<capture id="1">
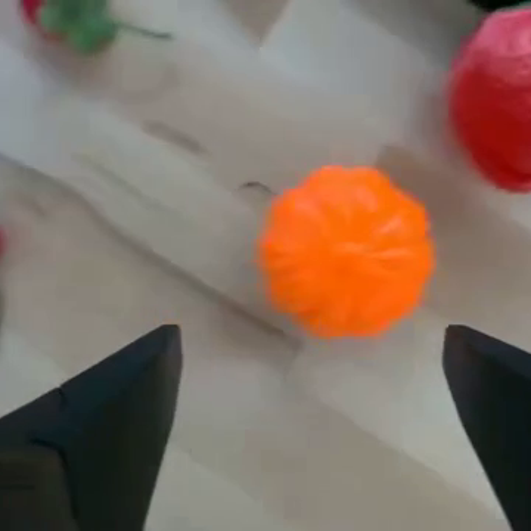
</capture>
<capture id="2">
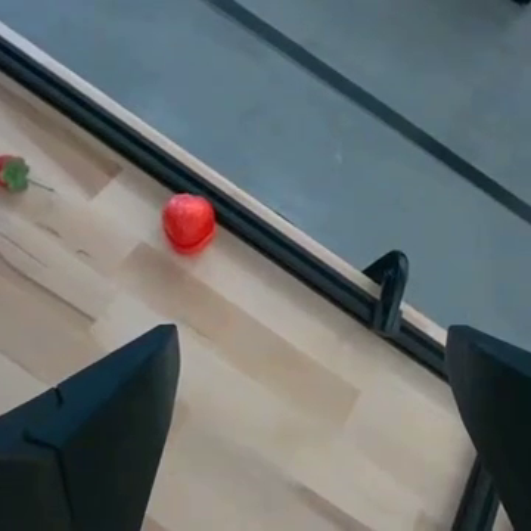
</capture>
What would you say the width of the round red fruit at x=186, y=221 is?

4.2 centimetres

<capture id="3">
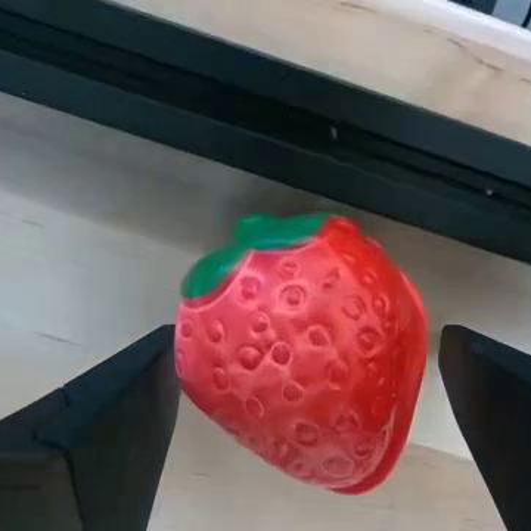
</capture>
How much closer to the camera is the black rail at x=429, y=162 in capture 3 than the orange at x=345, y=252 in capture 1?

4.7 centimetres

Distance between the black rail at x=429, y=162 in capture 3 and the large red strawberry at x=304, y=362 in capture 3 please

4.4 centimetres

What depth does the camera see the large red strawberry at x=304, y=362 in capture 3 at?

7.2 centimetres

